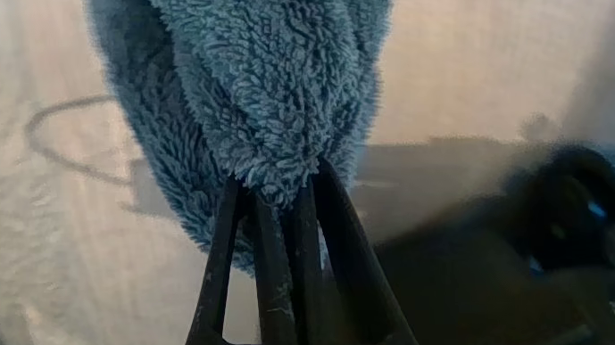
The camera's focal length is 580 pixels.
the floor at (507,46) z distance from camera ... 19.4 in
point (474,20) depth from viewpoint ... 18.6 in
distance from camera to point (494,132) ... 21.4 in
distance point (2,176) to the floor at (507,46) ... 17.2 in
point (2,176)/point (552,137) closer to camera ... point (2,176)
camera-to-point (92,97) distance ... 17.9 in
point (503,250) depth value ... 20.3 in
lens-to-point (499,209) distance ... 23.8 in
